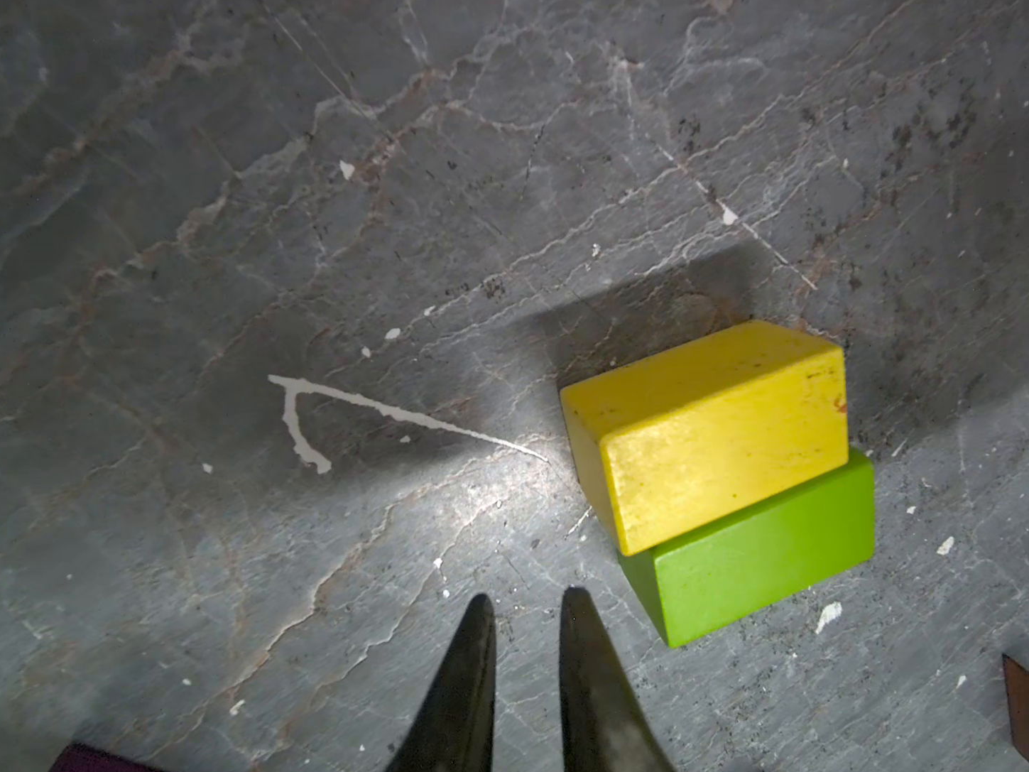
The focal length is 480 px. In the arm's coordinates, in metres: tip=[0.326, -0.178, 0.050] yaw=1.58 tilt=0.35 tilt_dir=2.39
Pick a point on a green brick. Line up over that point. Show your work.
Green brick: at (755, 552)
Where the gripper would land: (496, 526)
Error right in the image: about 0.056 m
Error up in the image: about 0.003 m
Image right, in the arm's axes = (cos(yaw), sin(yaw)) = (cos(1.58), sin(1.58)) = (-0.009, 1.000)
Image up, in the arm's axes = (-sin(yaw), cos(yaw)) = (-1.000, -0.009)
Move = error right * image right + error up * image up = 0.056 * (-0.009, 1.000) + 0.003 * (-1.000, -0.009) = (-0.004, 0.056) m
Target = tip + move = (0.326, -0.178) + (-0.004, 0.056) = (0.322, -0.122) m
Length of the move = sqrt((-0.004)^2 + 0.056^2) = 0.056 m
Lined up to begin with (within 0.02 m)? 0.056 >= 0.02, so no
